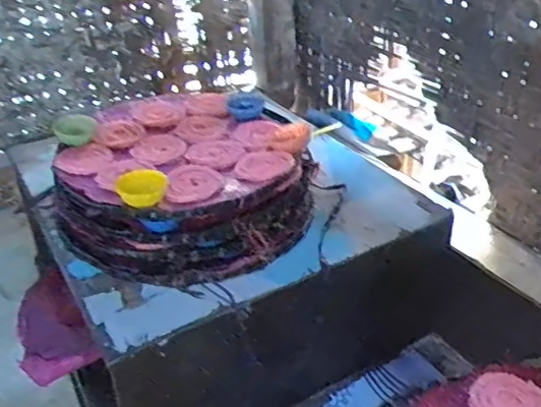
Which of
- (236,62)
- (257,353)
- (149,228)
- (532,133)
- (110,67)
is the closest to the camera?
(149,228)

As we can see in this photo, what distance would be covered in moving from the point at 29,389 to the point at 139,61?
0.838 meters

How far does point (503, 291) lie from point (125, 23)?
99.8cm

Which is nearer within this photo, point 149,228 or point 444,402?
point 444,402

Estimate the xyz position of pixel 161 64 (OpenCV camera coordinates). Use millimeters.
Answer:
(-267, -339, 1396)

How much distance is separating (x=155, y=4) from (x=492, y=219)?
88.3cm

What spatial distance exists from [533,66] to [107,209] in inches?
26.58

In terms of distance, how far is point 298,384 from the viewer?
0.869 meters

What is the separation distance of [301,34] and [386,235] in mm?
782

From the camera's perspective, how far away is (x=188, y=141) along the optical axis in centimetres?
83.4

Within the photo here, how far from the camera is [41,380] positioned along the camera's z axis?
840 millimetres

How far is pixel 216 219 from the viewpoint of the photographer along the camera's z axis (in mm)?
700

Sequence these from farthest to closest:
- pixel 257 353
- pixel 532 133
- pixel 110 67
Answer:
pixel 110 67 > pixel 532 133 > pixel 257 353

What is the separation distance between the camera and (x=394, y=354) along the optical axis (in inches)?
35.99

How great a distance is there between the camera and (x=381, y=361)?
91.0 centimetres

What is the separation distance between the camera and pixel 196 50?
1437 mm

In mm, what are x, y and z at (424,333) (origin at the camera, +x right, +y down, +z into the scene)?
(248, 209, 919)

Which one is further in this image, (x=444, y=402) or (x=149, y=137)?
(x=149, y=137)

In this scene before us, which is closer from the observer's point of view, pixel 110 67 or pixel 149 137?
pixel 149 137

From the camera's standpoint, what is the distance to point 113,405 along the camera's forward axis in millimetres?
854

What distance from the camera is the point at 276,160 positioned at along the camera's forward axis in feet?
2.520

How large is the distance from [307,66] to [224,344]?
0.853m

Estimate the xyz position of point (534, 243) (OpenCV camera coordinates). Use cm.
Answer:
(46.0, 7.0, 99.5)
